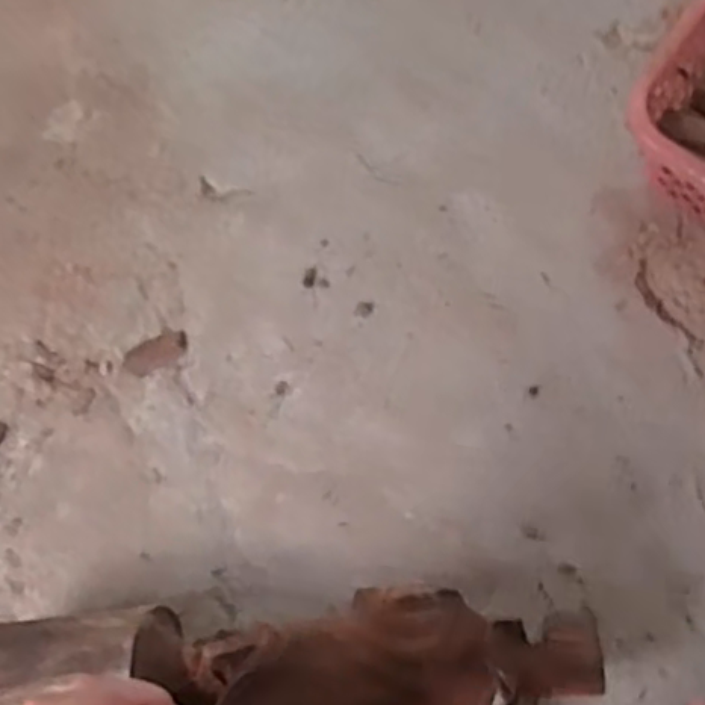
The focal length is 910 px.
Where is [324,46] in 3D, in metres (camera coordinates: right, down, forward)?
(-0.013, -0.200, 0.664)

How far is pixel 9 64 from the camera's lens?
69.1cm

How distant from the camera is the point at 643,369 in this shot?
0.572m

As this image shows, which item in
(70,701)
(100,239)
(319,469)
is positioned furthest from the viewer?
(100,239)

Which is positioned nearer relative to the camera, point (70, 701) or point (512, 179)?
point (70, 701)

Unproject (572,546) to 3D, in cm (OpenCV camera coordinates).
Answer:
(13.7, 12.1, 54.1)

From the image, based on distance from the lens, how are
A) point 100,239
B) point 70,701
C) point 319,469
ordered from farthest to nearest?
point 100,239, point 319,469, point 70,701

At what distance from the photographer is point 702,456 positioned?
1.822ft

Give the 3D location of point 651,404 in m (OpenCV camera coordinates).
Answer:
(0.192, 0.033, 0.564)

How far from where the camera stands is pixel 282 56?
0.667 m

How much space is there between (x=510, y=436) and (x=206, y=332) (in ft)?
0.682

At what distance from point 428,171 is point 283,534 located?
25.8 cm

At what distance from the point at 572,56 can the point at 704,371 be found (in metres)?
0.240

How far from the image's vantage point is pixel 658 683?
50.8cm

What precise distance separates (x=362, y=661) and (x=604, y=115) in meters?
0.400

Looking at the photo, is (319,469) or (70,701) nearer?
(70,701)

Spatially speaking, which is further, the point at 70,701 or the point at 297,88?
the point at 297,88

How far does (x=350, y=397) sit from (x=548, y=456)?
0.131 m

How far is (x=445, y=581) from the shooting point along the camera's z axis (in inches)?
21.32

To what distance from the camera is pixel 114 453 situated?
0.606 meters

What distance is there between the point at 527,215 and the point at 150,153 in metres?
0.254

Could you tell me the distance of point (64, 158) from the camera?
0.672m

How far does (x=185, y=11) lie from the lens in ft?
2.253
